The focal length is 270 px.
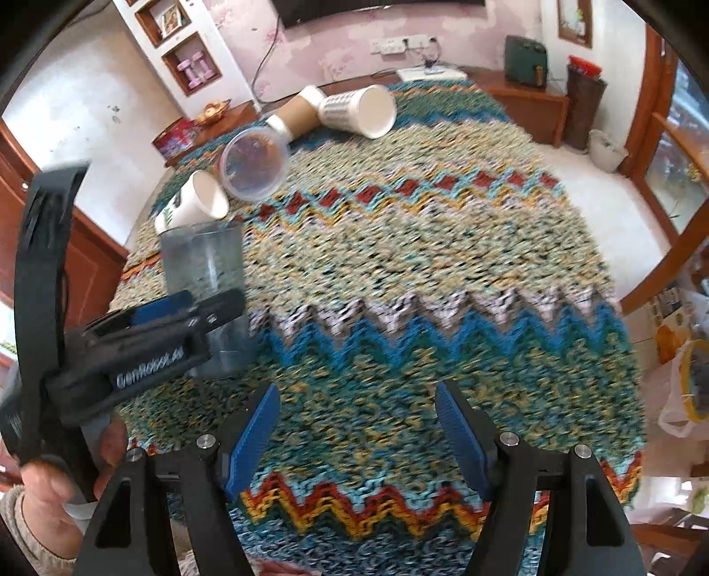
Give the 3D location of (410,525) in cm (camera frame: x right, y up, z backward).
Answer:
(3.3, -13.7, -13.5)

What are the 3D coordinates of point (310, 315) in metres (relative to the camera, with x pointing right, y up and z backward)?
(-0.038, -0.002, -0.214)

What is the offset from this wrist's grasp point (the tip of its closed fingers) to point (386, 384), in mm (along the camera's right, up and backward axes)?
(17, -11, -49)

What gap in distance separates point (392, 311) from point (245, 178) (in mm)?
235

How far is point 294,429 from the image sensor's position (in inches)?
7.07

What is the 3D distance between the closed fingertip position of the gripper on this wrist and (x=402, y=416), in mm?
55

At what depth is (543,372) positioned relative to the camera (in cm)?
15.2

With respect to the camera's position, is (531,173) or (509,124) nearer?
(531,173)

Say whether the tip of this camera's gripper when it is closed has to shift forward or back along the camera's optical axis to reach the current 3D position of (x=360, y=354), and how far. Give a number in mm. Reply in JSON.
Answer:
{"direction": "forward", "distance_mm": 62}

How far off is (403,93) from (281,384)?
47.9 centimetres

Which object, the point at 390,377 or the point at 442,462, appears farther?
the point at 390,377

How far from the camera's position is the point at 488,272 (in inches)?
7.58

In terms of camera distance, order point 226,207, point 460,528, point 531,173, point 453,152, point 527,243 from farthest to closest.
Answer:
point 226,207, point 453,152, point 531,173, point 527,243, point 460,528

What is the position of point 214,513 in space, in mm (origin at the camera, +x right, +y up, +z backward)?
(-35, -48, -46)

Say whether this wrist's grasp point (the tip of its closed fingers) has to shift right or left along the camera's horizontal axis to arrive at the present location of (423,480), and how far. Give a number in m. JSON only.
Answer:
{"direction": "right", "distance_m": 0.040}

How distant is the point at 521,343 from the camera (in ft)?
0.541

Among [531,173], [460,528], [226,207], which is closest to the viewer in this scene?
[460,528]

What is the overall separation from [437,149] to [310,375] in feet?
0.890

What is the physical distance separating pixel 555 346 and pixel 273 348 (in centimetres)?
21.4

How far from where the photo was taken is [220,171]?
23.4 cm

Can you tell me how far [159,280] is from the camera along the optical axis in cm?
29.4

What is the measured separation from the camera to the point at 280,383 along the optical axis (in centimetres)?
19.6

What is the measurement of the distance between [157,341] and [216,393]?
13.0 cm

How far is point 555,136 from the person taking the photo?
100.2cm

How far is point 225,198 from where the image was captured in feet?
1.010

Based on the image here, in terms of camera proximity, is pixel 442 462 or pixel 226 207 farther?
pixel 226 207

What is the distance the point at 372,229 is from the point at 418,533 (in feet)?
0.787
